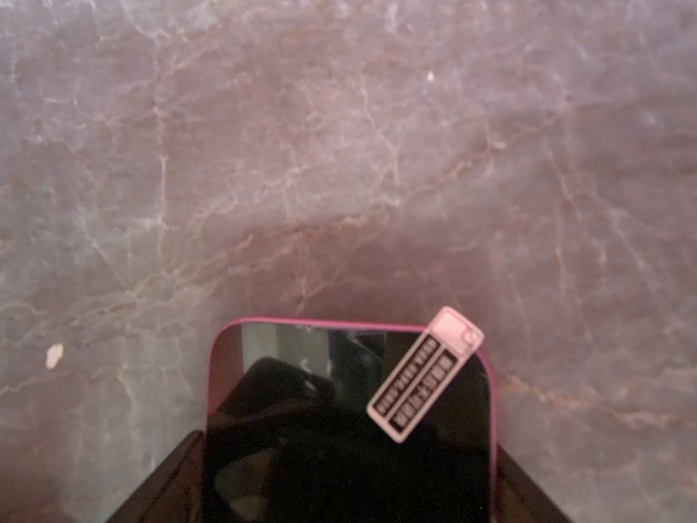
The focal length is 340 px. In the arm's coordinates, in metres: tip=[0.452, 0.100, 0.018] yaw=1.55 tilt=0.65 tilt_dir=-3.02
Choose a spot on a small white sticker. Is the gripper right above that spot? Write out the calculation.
Small white sticker: at (422, 363)
Going straight down, the gripper lands at: (332, 454)
Offset right in the image ~ 0.022 m
Offset up in the image ~ 0.025 m
Image right, in the arm's axes = (cos(yaw), sin(yaw)) = (cos(1.55), sin(1.55)) = (0.021, 1.000)
Image up, in the arm's axes = (-sin(yaw), cos(yaw)) = (-1.000, 0.021)
Move = offset right * image right + offset up * image up = 0.022 * (0.021, 1.000) + 0.025 * (-1.000, 0.021) = (-0.025, 0.023) m
Goal = tip + move = (0.452, 0.100) + (-0.025, 0.023) = (0.427, 0.123) m
Length of the move = sqrt((-0.025)**2 + 0.023**2) = 0.034 m
Lined up (within 0.02 m)? 0.034 >= 0.02, so no
